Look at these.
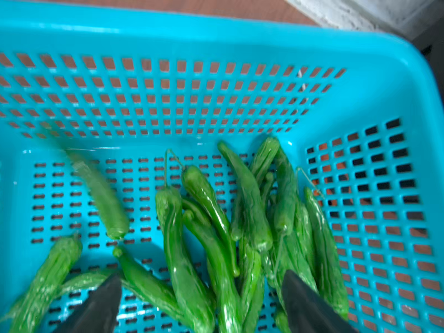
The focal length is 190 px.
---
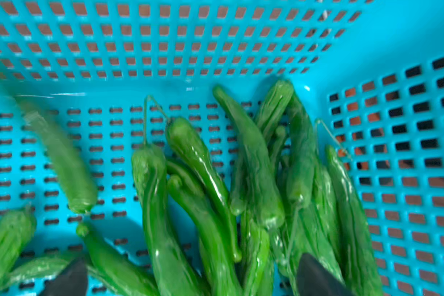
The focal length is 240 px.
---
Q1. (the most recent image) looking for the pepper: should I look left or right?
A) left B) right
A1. B) right

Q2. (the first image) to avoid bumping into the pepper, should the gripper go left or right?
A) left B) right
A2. A) left

